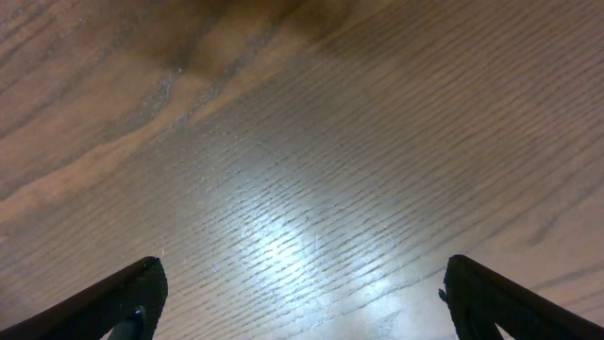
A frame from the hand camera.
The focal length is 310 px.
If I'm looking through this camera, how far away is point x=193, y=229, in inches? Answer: 7.5 inches from the camera.
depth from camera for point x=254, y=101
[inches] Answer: Its depth is about 6.6 inches.
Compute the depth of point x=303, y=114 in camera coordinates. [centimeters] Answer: Its depth is about 17.1 centimeters.
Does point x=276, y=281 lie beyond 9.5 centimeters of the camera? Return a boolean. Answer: True
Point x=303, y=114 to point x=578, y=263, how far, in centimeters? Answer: I'd say 21.3 centimeters.
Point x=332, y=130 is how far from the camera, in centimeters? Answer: About 17.4 centimeters from the camera.
